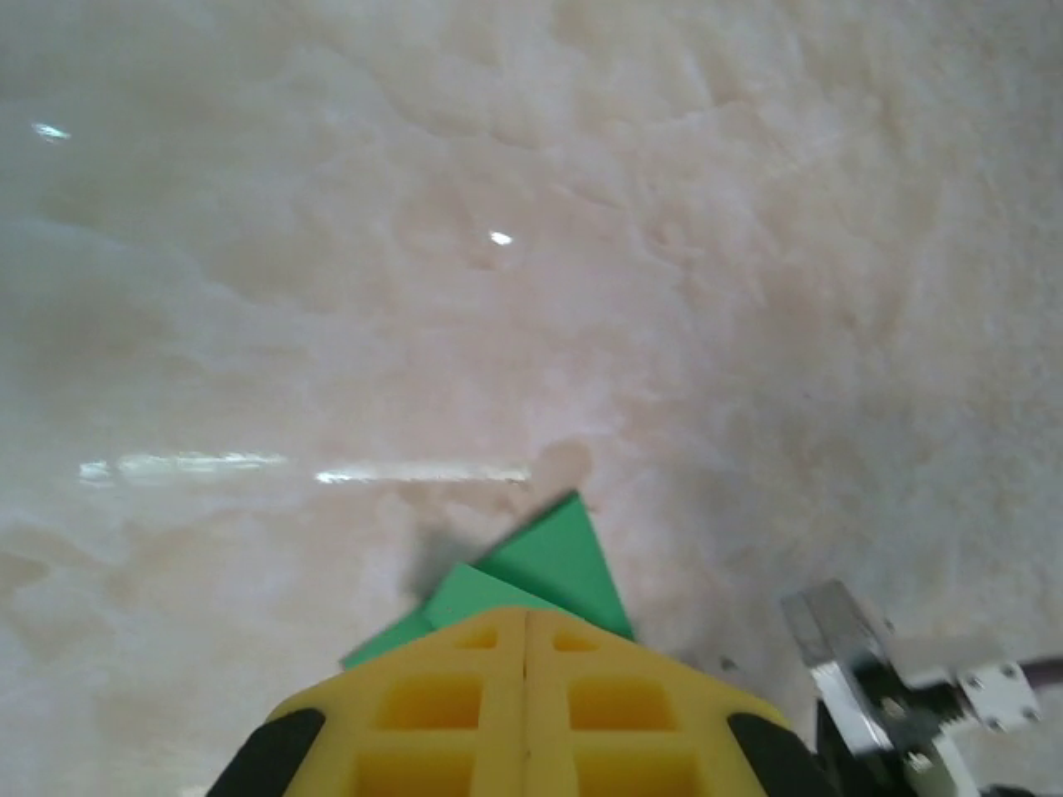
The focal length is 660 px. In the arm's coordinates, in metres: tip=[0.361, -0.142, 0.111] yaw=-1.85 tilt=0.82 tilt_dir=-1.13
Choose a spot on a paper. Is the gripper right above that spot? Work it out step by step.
Paper: pixel (557, 557)
Going straight down, the gripper lands at: (287, 544)
Error right in the image ≈ 0.092 m
Error up in the image ≈ -0.012 m
Image right, in the arm's axes = (cos(yaw), sin(yaw)) = (cos(-1.85), sin(-1.85)) = (-0.276, -0.961)
Image up, in the arm's axes = (-sin(yaw), cos(yaw)) = (0.961, -0.276)
Move = error right × image right + error up × image up = 0.092 × (-0.276, -0.961) + (-0.012) × (0.961, -0.276) = (-0.037, -0.085) m
Goal = tip + move = (0.361, -0.142) + (-0.037, -0.085) = (0.324, -0.227) m
Distance to move = √((-0.037)² + (-0.085)²) = 0.093 m
Lined up (within 0.02 m)? 0.093 ≥ 0.02, so no
